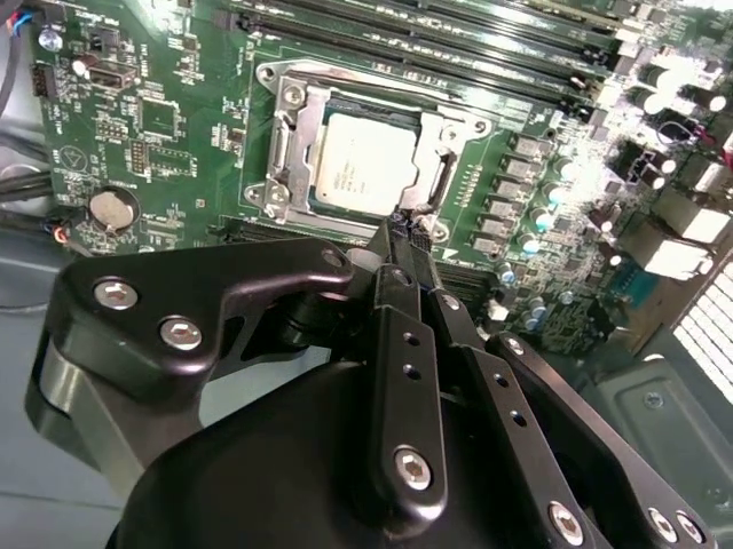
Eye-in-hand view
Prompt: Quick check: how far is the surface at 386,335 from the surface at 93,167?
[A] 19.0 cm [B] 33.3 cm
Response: [A]

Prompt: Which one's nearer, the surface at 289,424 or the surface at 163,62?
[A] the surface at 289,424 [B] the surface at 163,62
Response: [A]

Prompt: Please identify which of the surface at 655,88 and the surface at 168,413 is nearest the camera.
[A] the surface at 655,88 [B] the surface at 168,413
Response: [B]

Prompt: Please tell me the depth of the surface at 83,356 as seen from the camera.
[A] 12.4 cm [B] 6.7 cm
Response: [B]

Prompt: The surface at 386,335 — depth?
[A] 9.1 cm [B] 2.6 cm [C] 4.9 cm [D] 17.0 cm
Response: [A]

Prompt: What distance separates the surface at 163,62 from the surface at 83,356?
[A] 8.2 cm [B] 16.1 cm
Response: [B]

